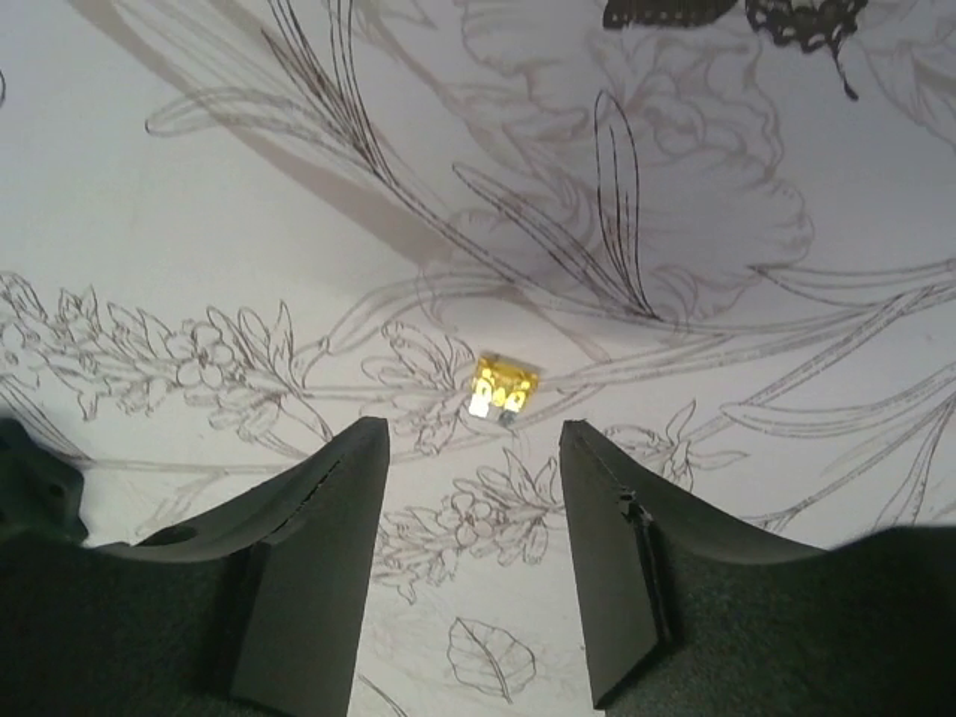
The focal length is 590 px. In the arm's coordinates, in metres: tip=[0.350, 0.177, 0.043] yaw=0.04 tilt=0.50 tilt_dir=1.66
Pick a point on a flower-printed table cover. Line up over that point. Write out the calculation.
Flower-printed table cover: pixel (280, 212)
Going straight down, the gripper lands at: (467, 379)
Gap right in the image ≈ -0.051 m
Gap up in the image ≈ 0.050 m
Image right, in the arm's axes = (cos(yaw), sin(yaw)) = (cos(0.04), sin(0.04)) = (0.999, 0.040)
Image up, in the arm's axes = (-sin(yaw), cos(yaw)) = (-0.040, 0.999)
Move = gap right × image right + gap up × image up = -0.051 × (0.999, 0.040) + 0.050 × (-0.040, 0.999) = (-0.053, 0.048) m
New position = tip + move = (0.350, 0.177) + (-0.053, 0.048) = (0.297, 0.225) m
Length of the move = √((-0.053)² + 0.048²) = 0.072 m
Lined up to begin with (within 0.02 m)? 0.072 ≥ 0.02, so no
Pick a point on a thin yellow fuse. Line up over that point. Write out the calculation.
Thin yellow fuse: pixel (502, 384)
Going straight down, the gripper lands at: (467, 379)
Gap right in the image ≈ 0.011 m
Gap up in the image ≈ -0.001 m
Image right, in the arm's axes = (cos(yaw), sin(yaw)) = (cos(0.04), sin(0.04)) = (0.999, 0.040)
Image up, in the arm's axes = (-sin(yaw), cos(yaw)) = (-0.040, 0.999)
Move = gap right × image right + gap up × image up = 0.011 × (0.999, 0.040) + (-0.001) × (-0.040, 0.999) = (0.011, -0.001) m
New position = tip + move = (0.350, 0.177) + (0.011, -0.001) = (0.361, 0.176) m
Length of the move = √(0.011² + (-0.001)²) = 0.011 m
Lined up to begin with (within 0.02 m)? 0.011 < 0.02, so yes
